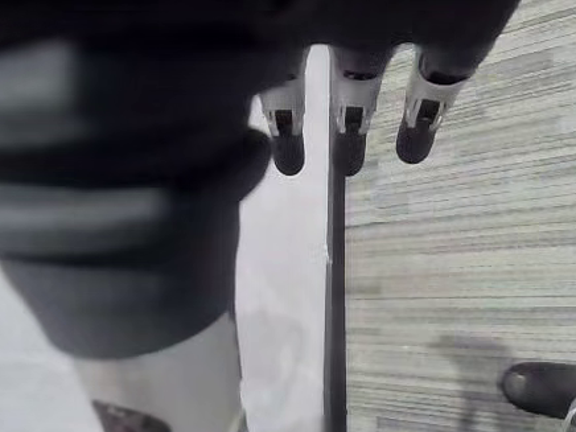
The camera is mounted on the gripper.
Depth of the spot at pixel x=494, y=89 from the viewer? (Unit: cm) A rough figure will do. Just the number. -> 70
The spot at pixel x=544, y=254 from the spot at pixel x=494, y=89, distance? (Unit: cm) A rough figure will do. Just the number. -> 31
Now determine: the spot at pixel x=278, y=325 or the spot at pixel x=144, y=9, which is farther from the camera? -> spot at pixel x=278, y=325
What's the range from the camera to the spot at pixel x=402, y=320? (Unit: cm) A rough figure will do. Just the number. -> 68
How much distance separates the camera from the spot at pixel x=33, y=387? (Unit: cm) A rough figure will do. Just the number. -> 31
